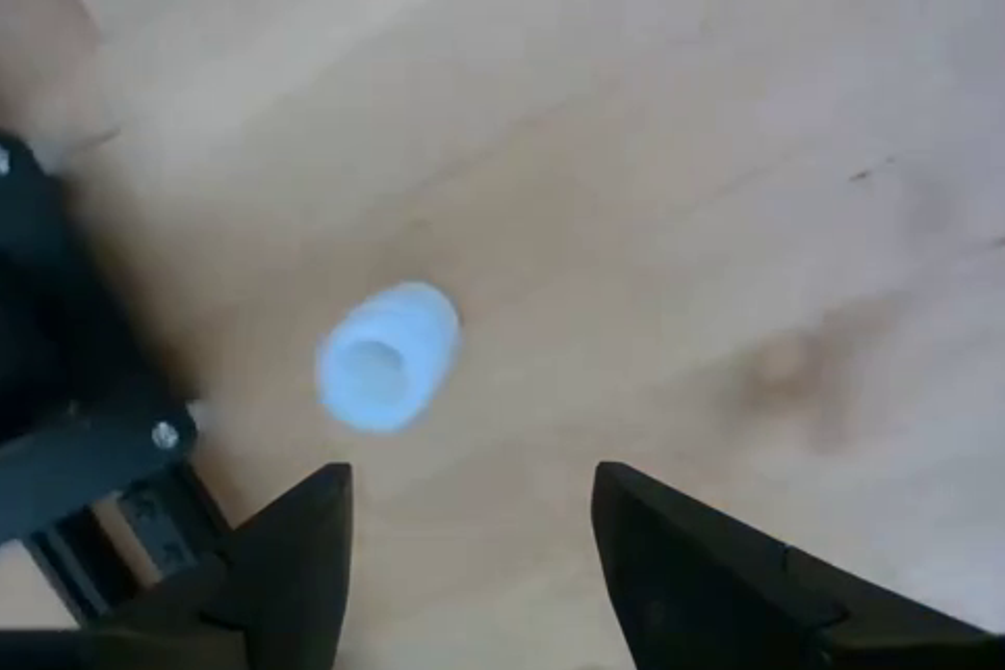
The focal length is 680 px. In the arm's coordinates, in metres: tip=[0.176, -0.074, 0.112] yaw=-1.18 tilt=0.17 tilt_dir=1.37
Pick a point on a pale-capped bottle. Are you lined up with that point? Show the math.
Pale-capped bottle: at (390, 356)
Spot straight below the gripper: (490, 344)
Gap right in the picture: about -0.025 m
Gap up in the picture: about 0.007 m
Picture right, in the arm's axes = (cos(yaw), sin(yaw)) = (cos(-1.18), sin(-1.18)) = (0.381, -0.925)
Picture up, in the arm's axes = (-sin(yaw), cos(yaw)) = (0.925, 0.381)
Move = gap right * picture right + gap up * picture up = -0.025 * (0.381, -0.925) + 0.007 * (0.925, 0.381) = (-0.003, 0.026) m
Goal = tip + move = (0.176, -0.074) + (-0.003, 0.026) = (0.173, -0.048) m
Length of the move = sqrt((-0.003)^2 + 0.026^2) = 0.026 m
Lined up (within 0.02 m)? 0.026 >= 0.02, so no
